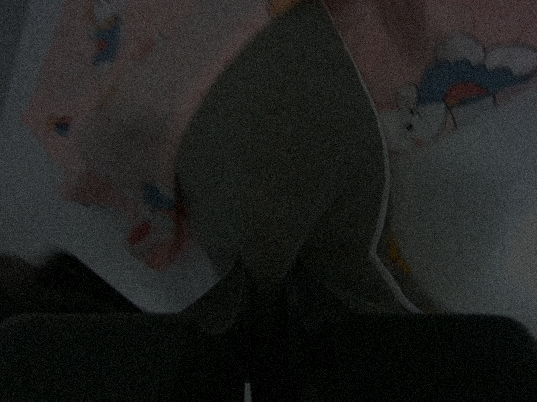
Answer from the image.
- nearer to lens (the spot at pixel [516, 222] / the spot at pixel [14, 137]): the spot at pixel [516, 222]
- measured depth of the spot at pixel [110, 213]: 34.5 cm
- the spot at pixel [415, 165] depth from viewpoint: 19.4 cm
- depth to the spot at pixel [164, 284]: 30.0 cm
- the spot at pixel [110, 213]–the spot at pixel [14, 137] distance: 26.1 cm
